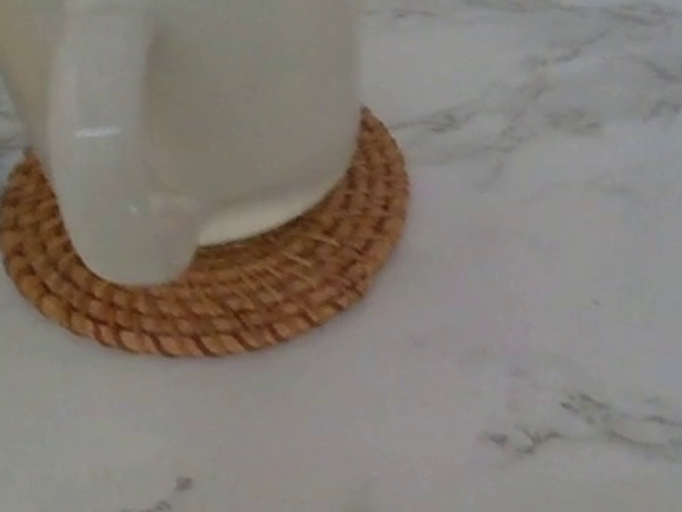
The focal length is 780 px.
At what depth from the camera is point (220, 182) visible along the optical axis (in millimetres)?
169

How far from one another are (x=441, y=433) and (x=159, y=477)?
2.36 inches

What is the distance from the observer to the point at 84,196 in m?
0.13

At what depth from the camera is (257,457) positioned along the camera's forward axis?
16.0 cm

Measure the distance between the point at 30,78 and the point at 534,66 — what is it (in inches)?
6.26

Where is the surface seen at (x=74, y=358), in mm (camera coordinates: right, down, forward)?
(-61, 24, 178)

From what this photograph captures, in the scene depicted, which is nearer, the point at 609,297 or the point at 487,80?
the point at 609,297

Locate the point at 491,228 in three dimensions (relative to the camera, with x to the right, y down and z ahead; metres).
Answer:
(0.039, -0.007, 0.204)

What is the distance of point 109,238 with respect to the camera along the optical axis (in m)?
0.14

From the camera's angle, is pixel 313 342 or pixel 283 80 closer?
pixel 283 80

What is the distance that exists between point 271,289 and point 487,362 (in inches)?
2.09

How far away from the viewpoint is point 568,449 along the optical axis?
0.16 meters

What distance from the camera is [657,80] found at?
24.6cm

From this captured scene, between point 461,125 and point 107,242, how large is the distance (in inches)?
5.05

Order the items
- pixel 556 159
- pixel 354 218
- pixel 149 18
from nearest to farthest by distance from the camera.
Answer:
1. pixel 149 18
2. pixel 354 218
3. pixel 556 159

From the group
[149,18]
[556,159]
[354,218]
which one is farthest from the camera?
[556,159]

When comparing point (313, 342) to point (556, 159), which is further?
point (556, 159)

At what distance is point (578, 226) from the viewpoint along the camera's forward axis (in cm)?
20.4

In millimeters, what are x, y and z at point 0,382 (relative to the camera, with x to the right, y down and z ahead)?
(-77, 29, 174)

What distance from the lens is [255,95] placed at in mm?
157

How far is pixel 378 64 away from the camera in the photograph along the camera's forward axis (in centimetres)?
25.3

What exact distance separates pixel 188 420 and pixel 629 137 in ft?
0.49

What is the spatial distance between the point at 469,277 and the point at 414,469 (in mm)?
55
